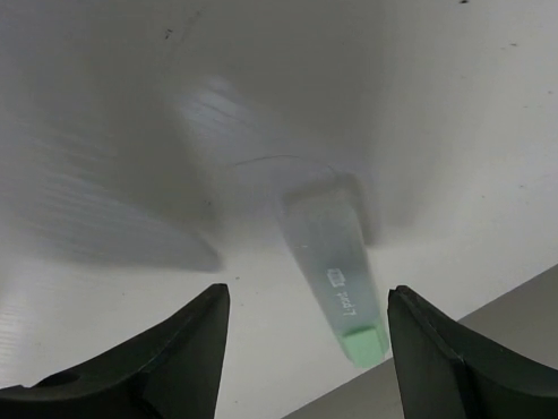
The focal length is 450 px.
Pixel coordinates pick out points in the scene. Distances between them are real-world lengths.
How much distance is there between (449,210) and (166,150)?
0.324 feet

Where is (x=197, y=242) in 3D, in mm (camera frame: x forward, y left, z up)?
(150, 27, -11)

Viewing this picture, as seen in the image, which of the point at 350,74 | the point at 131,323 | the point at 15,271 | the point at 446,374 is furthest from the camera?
the point at 131,323

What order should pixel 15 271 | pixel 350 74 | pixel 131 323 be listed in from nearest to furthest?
pixel 350 74 < pixel 15 271 < pixel 131 323

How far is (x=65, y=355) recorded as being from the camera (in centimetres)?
19.8

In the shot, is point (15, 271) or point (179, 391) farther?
point (15, 271)

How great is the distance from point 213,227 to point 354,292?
62 mm

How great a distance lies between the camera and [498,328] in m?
0.28

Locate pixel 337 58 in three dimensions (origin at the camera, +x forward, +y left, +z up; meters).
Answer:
(0.104, -0.014, 0.035)

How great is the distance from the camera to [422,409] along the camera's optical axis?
0.10 m

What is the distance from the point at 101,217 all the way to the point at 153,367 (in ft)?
0.22

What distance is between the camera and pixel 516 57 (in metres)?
0.11

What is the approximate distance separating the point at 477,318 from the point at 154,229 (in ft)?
0.78

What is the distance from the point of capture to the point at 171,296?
0.571 feet

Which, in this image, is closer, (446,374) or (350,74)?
(446,374)

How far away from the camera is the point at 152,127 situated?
0.11 m

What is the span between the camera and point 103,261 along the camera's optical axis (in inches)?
5.93

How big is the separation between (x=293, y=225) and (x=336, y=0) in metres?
0.07

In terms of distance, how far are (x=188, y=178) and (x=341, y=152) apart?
0.04 metres

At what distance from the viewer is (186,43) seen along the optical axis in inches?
3.81

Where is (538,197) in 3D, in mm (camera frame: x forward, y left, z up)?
(157, -96, 5)

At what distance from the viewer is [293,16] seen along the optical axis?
0.10 metres

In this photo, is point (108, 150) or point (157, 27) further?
point (108, 150)
